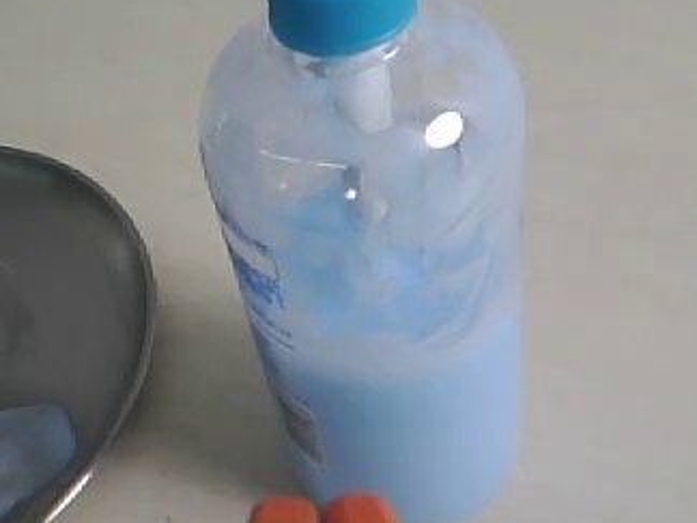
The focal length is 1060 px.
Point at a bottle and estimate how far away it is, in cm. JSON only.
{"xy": [364, 110], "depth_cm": 24.9}
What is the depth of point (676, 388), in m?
0.41
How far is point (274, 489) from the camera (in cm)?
40.4
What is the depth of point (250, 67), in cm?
26.3
